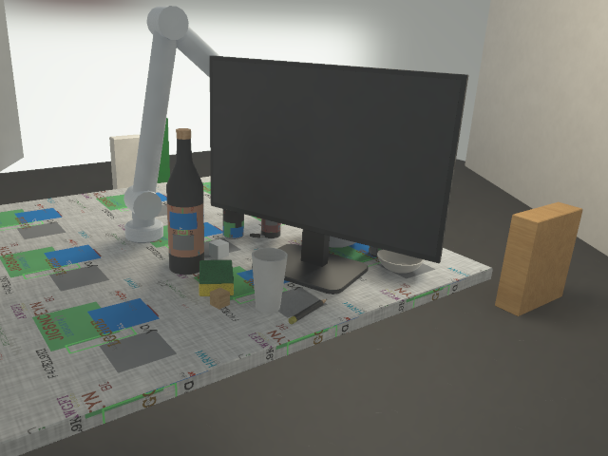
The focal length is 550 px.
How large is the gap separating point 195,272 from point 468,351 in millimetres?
1717

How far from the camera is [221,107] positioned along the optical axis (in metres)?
1.206

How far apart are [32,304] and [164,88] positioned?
0.545m

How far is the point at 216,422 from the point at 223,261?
103.5cm

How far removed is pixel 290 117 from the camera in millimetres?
1123

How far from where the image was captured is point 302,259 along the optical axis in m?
1.220

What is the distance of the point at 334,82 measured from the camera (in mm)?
1052

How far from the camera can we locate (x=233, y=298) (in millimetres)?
1058

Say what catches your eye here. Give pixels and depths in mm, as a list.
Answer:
- sponge (216, 276): 1070 mm
- bottle (185, 210): 1097 mm
- monitor (336, 157): 1094 mm

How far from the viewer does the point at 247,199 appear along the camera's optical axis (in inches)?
48.80

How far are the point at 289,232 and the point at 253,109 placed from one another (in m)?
0.372

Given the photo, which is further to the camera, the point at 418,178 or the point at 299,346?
the point at 418,178

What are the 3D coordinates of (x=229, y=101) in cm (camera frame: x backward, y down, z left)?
(-119.0, -27.8, 16.3)

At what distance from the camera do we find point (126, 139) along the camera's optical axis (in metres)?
2.637

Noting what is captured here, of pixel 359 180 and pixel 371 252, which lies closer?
pixel 359 180

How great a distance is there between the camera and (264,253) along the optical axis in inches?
40.37

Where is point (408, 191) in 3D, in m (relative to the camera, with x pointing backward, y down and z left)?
(-1.038, -0.069, -0.195)

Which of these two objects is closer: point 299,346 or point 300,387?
point 299,346
